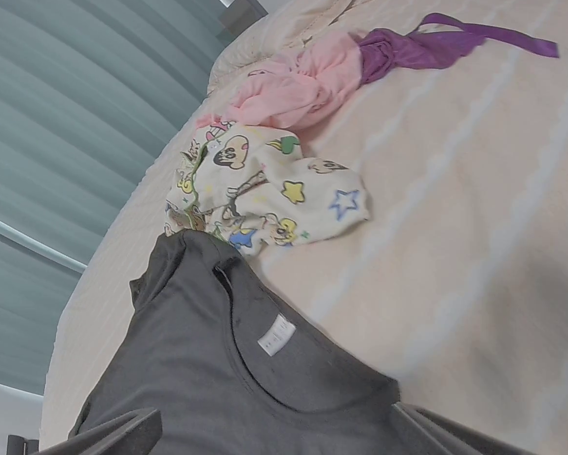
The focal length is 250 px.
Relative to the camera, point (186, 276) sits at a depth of 31 cm.
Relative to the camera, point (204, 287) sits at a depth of 28 cm.
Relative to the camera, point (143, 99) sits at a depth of 126 cm.
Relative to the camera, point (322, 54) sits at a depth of 34 cm.
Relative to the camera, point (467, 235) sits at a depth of 15 cm.
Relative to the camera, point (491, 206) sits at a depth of 15 cm.
